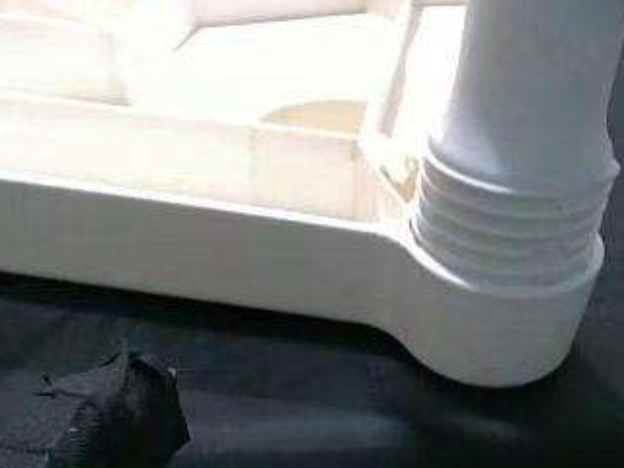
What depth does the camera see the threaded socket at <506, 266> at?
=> 18.9 cm
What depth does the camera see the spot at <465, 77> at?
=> 18.4 cm
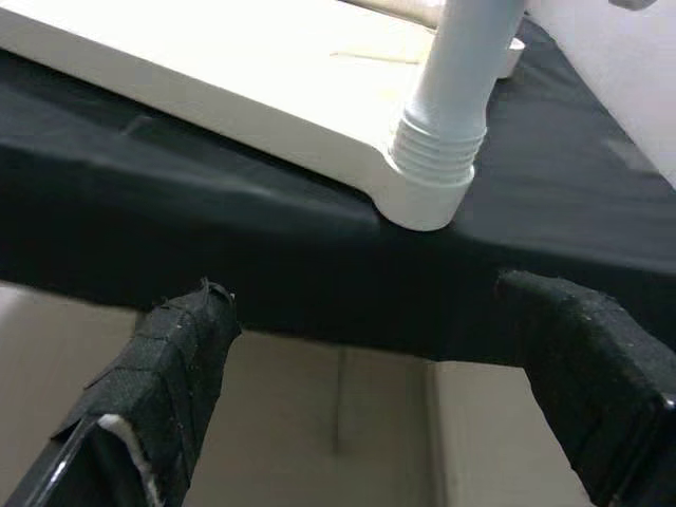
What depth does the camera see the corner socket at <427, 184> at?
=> 25.8 cm
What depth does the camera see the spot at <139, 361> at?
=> 6.9 cm
